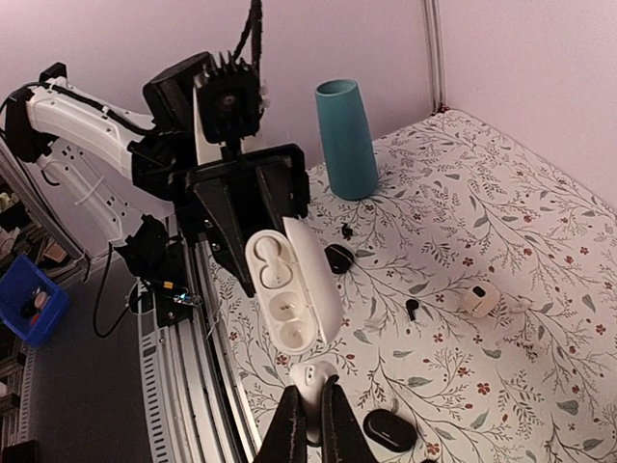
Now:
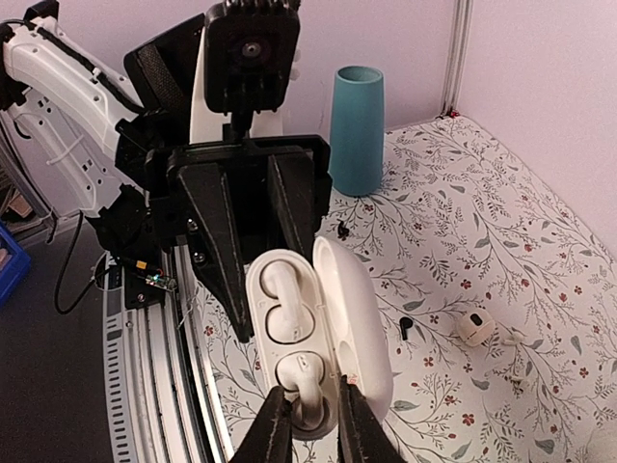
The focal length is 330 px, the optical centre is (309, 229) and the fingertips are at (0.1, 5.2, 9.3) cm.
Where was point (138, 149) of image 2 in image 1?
[148, 161]
